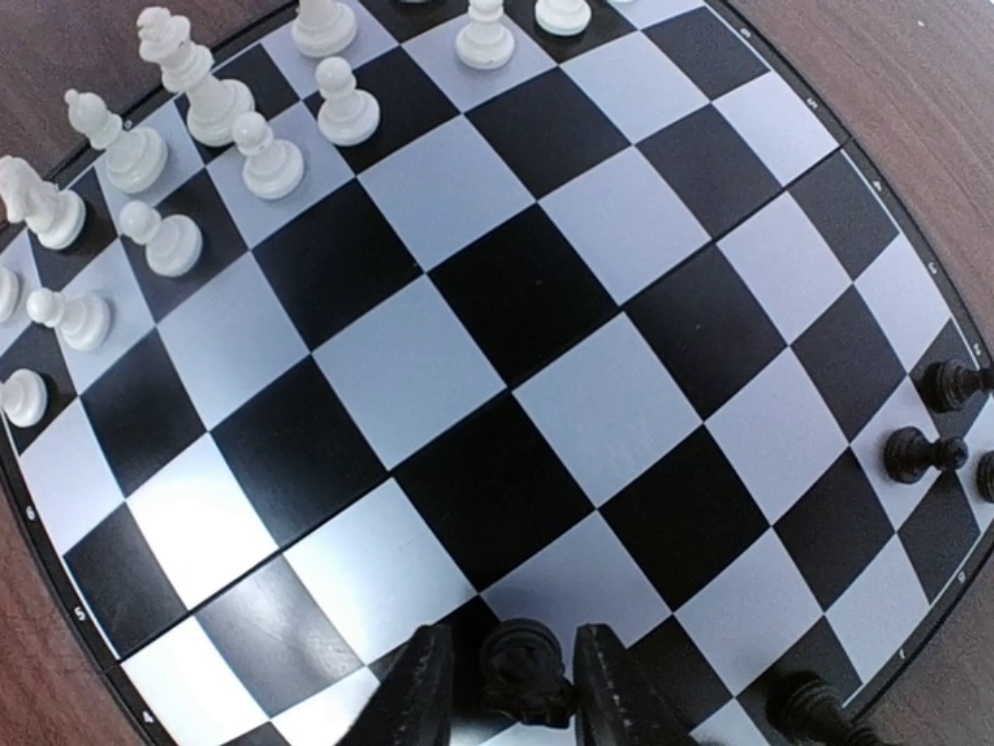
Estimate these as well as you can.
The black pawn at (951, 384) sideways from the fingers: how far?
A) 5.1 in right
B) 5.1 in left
A
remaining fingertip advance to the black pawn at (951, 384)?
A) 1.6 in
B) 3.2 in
A
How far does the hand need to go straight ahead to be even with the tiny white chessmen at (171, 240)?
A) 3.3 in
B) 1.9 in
B
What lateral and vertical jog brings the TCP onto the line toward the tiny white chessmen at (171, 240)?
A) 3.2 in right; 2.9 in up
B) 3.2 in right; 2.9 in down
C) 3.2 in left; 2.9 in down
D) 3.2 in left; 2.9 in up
D
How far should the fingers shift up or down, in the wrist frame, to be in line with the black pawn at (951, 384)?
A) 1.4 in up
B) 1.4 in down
A
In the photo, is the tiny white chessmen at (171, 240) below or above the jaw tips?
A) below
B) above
B
